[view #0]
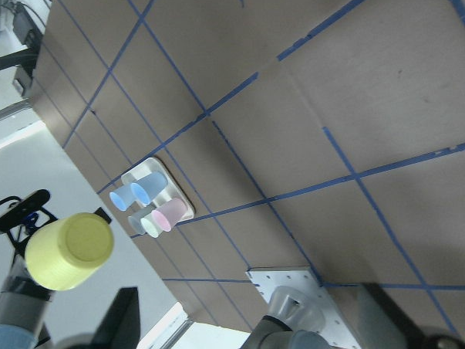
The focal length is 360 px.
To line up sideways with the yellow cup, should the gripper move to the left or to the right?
Left

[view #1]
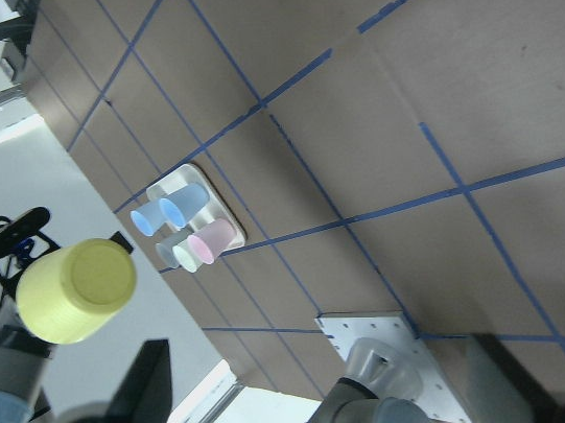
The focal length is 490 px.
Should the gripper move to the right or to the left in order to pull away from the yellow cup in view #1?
Right

